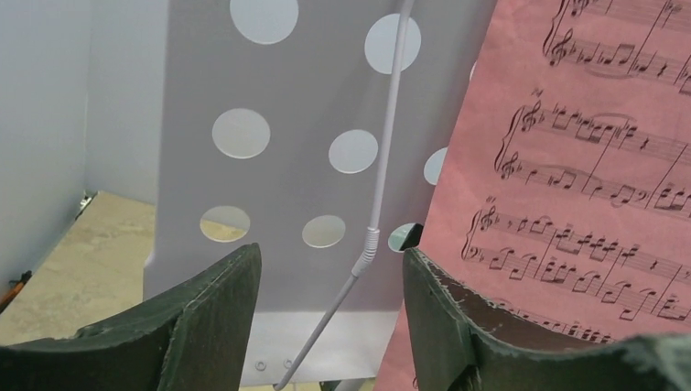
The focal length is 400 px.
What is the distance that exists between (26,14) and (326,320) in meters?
0.534

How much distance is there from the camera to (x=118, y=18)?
601 mm

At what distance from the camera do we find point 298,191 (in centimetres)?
16.1

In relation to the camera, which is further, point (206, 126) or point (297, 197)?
point (297, 197)

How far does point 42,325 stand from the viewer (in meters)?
0.569

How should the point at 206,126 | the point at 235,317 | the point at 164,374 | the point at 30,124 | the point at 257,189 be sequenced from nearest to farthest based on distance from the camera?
the point at 164,374 → the point at 235,317 → the point at 206,126 → the point at 257,189 → the point at 30,124

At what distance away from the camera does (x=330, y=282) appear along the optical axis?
0.200 metres

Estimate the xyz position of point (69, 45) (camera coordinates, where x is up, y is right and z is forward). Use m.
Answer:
(0.217, -0.400, 0.567)

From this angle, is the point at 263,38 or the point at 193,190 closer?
the point at 263,38

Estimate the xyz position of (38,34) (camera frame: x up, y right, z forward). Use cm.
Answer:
(20.3, -38.6, 49.3)

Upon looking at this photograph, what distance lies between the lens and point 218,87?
0.419 feet

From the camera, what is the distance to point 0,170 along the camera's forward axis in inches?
19.90

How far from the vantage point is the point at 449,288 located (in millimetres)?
101

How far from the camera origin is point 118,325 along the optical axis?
3.02 inches

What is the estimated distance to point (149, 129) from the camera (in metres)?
0.718

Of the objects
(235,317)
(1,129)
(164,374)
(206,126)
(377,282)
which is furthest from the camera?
(1,129)

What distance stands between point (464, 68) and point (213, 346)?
123 millimetres

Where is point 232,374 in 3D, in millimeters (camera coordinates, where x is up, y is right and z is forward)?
(-51, -32, 113)

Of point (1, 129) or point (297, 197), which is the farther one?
point (1, 129)

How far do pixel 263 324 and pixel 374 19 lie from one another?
0.490 ft

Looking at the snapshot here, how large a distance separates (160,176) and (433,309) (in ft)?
0.345

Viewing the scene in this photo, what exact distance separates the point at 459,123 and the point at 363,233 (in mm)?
65

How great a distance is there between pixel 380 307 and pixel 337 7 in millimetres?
159
